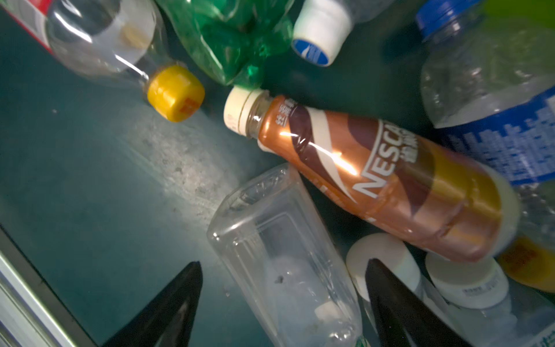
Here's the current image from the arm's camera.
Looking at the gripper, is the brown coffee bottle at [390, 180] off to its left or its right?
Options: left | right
right
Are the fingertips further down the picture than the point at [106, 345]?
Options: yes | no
no
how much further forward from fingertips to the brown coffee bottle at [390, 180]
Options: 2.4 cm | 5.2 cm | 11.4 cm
2.4 cm
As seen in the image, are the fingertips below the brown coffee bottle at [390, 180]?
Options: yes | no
yes
